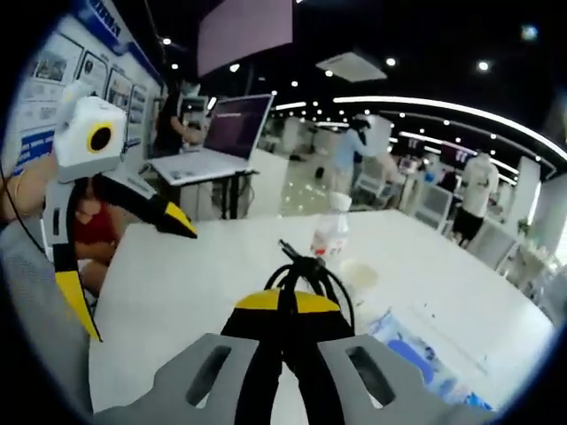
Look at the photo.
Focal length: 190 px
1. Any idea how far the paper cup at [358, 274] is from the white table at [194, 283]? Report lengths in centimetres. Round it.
27
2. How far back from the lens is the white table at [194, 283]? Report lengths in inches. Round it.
11
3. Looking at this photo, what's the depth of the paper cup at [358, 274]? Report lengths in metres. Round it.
0.26
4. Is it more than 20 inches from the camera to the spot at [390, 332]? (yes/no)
No.
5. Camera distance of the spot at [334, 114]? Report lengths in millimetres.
4508
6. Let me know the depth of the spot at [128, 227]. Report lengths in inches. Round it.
15
